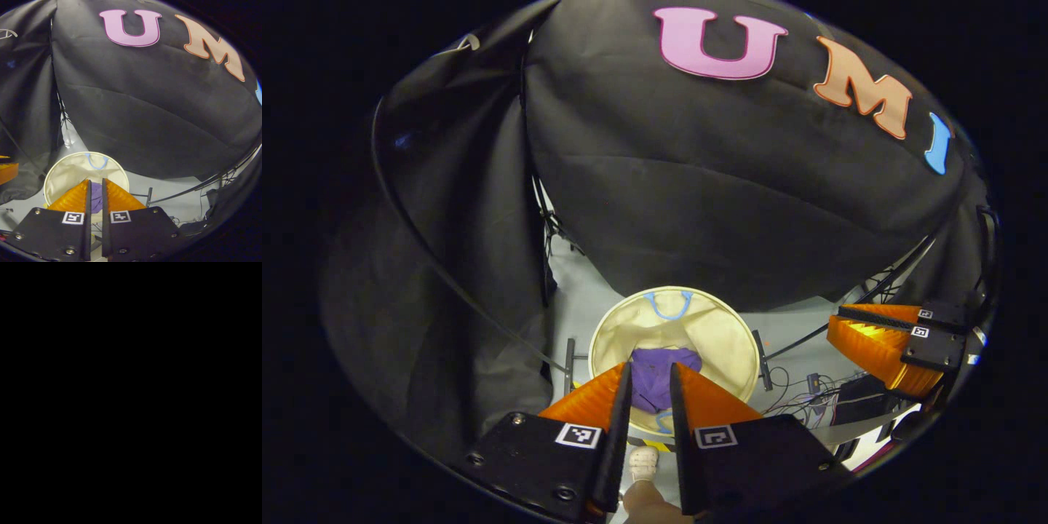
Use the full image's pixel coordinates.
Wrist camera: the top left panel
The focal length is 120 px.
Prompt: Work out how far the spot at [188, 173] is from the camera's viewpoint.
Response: 25.7 in

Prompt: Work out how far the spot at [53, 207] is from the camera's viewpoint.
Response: 2.4 in

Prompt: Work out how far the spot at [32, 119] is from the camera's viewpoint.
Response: 16.3 in

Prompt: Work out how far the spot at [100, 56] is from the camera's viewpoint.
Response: 16.3 in

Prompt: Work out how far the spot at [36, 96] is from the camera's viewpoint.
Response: 15.9 in

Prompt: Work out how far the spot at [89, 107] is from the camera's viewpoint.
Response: 21.8 in

